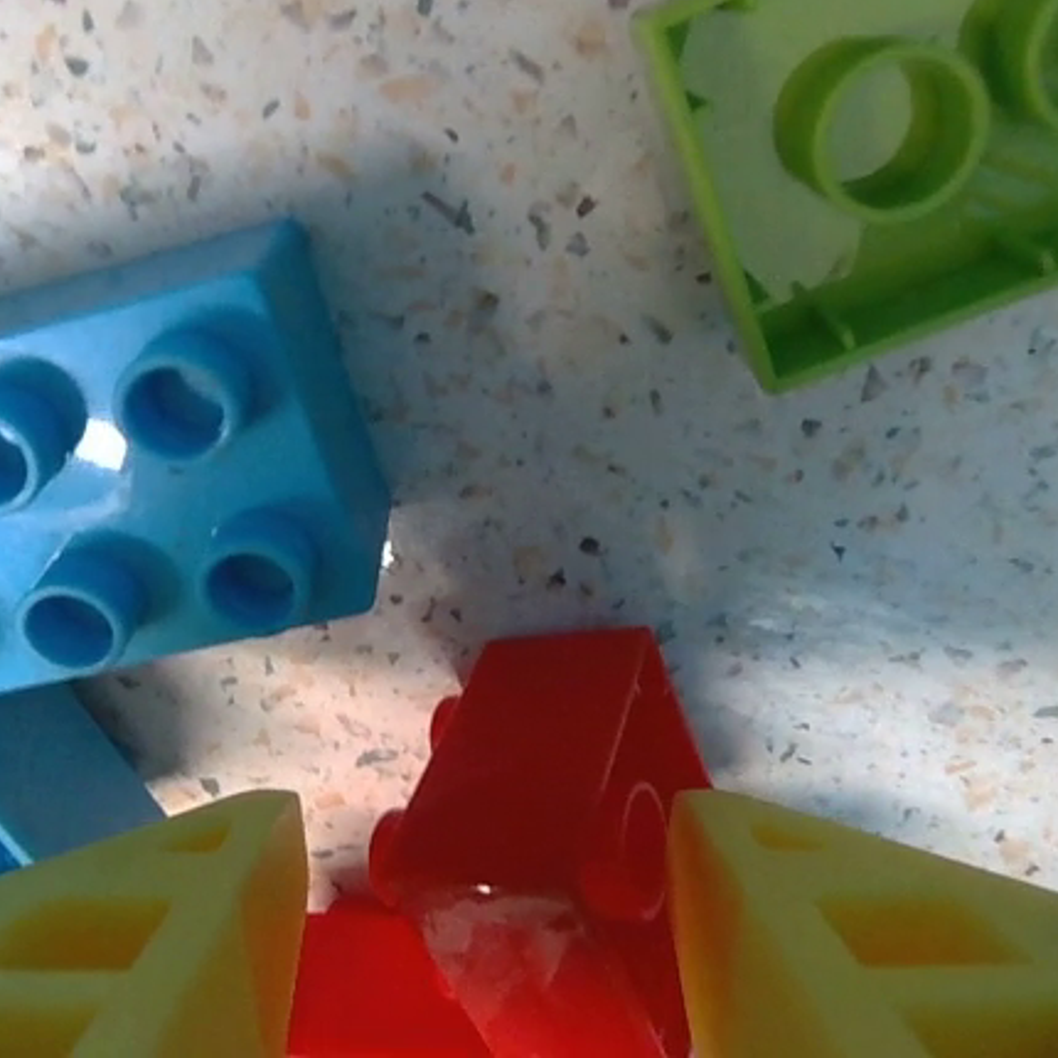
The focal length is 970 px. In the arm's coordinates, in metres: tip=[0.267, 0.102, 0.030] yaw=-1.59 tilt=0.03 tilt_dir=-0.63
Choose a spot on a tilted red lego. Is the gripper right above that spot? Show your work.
Tilted red lego: at (579, 776)
Where the gripper would land: (485, 835)
Offset right in the image ≈ 0.009 m
Offset up in the image ≈ 0.011 m
Image right, in the arm's axes = (cos(yaw), sin(yaw)) = (cos(-1.59), sin(-1.59)) = (-0.019, -1.000)
Image up, in the arm's axes = (-sin(yaw), cos(yaw)) = (1.000, -0.019)
Move = offset right * image right + offset up * image up = 0.009 * (-0.019, -1.000) + 0.011 * (1.000, -0.019) = (0.011, -0.009) m
New position = tip + move = (0.267, 0.102) + (0.011, -0.009) = (0.278, 0.093) m
Distance to move = sqrt(0.011^2 + (-0.009)^2) = 0.014 m
Lined up (within 0.02 m)? 0.014 < 0.02, so yes
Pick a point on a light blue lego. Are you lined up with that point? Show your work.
Light blue lego: at (1, 530)
Where the gripper would land: (485, 835)
Offset right in the image ≈ -0.041 m
Offset up in the image ≈ 0.032 m
Image right, in the arm's axes = (cos(yaw), sin(yaw)) = (cos(-1.59), sin(-1.59)) = (-0.019, -1.000)
Image up, in the arm's axes = (-sin(yaw), cos(yaw)) = (1.000, -0.019)
Move = offset right * image right + offset up * image up = -0.041 * (-0.019, -1.000) + 0.032 * (1.000, -0.019) = (0.033, 0.040) m
New position = tip + move = (0.267, 0.102) + (0.033, 0.040) = (0.300, 0.142) m
Distance to move = sqrt(0.033^2 + 0.040^2) = 0.052 m
Lined up (within 0.02 m)? 0.052 >= 0.02, so no
